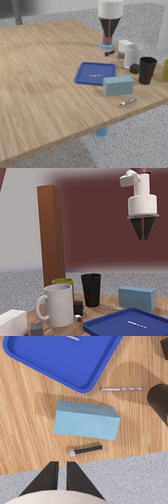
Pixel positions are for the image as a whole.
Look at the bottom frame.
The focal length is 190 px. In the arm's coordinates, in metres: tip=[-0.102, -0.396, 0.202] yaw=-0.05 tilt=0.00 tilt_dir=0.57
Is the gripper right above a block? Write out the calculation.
Block: pixel (86, 420)
Going straight down, the gripper lands at: (65, 395)
Gap right in the image ≈ 0.037 m
Gap up in the image ≈ -0.025 m
Image right, in the arm's axes = (cos(yaw), sin(yaw)) = (cos(-0.05), sin(-0.05)) = (0.999, -0.050)
Image up, in the arm's axes = (-sin(yaw), cos(yaw)) = (0.050, 0.999)
Move = gap right × image right + gap up × image up = 0.037 × (0.999, -0.050) + (-0.025) × (0.050, 0.999) = (0.036, -0.027) m
Goal = tip + move = (-0.102, -0.396) + (0.036, -0.027) = (-0.066, -0.423) m
Length of the move = √(0.036² + (-0.027)²) = 0.045 m
Lined up (within 0.02 m)? 0.045 ≥ 0.02, so no
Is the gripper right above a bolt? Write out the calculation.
Bolt: pixel (84, 450)
Going straight down, the gripper lands at: (65, 395)
Gap right in the image ≈ 0.041 m
Gap up in the image ≈ -0.117 m
Image right, in the arm's axes = (cos(yaw), sin(yaw)) = (cos(-0.05), sin(-0.05)) = (0.999, -0.050)
Image up, in the arm's axes = (-sin(yaw), cos(yaw)) = (0.050, 0.999)
Move = gap right × image right + gap up × image up = 0.041 × (0.999, -0.050) + (-0.117) × (0.050, 0.999) = (0.035, -0.119) m
Goal = tip + move = (-0.102, -0.396) + (0.035, -0.119) = (-0.067, -0.515) m
Length of the move = √(0.035² + (-0.119)²) = 0.124 m
Lined up (within 0.02 m)? 0.124 ≥ 0.02, so no
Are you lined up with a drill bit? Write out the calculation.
Drill bit: pixel (120, 389)
Going straight down, the gripper lands at: (65, 395)
Gap right in the image ≈ 0.105 m
Gap up in the image ≈ 0.016 m
Image right, in the arm's axes = (cos(yaw), sin(yaw)) = (cos(-0.05), sin(-0.05)) = (0.999, -0.050)
Image up, in the arm's axes = (-sin(yaw), cos(yaw)) = (0.050, 0.999)
Move = gap right × image right + gap up × image up = 0.105 × (0.999, -0.050) + 0.016 × (0.050, 0.999) = (0.106, 0.011) m
Goal = tip + move = (-0.102, -0.396) + (0.106, 0.011) = (0.004, -0.385) m
Length of the move = √(0.106² + 0.011²) = 0.107 m
Lined up (within 0.02 m)? 0.107 ≥ 0.02, so no
